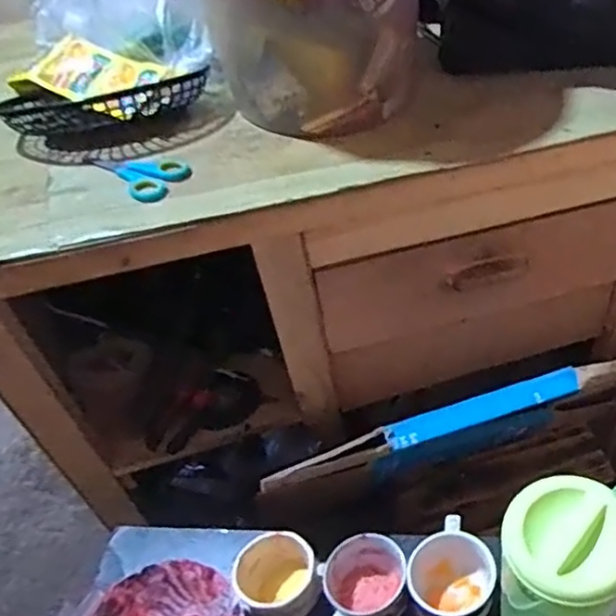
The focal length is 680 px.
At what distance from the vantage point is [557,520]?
50.1cm

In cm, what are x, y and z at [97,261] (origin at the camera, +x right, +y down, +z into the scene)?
(-18.9, -3.9, 71.9)

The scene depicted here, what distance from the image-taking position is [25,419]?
0.840m

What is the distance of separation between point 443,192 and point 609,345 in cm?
43.3

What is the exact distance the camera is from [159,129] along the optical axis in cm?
81.5

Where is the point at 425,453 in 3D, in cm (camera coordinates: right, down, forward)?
(15.8, 19.1, 85.6)

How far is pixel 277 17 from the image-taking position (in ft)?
2.333

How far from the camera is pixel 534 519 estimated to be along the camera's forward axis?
19.98 inches

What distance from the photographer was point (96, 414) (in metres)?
1.005

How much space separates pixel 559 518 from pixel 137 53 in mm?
685

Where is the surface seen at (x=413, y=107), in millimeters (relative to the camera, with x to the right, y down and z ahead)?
(133, -234, 817)

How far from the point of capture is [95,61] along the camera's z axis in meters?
0.884

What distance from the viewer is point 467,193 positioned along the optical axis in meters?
0.751

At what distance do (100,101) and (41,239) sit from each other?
6.55 inches

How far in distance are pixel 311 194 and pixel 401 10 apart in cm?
21.9

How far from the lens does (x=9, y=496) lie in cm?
186.9

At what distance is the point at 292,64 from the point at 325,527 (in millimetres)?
570
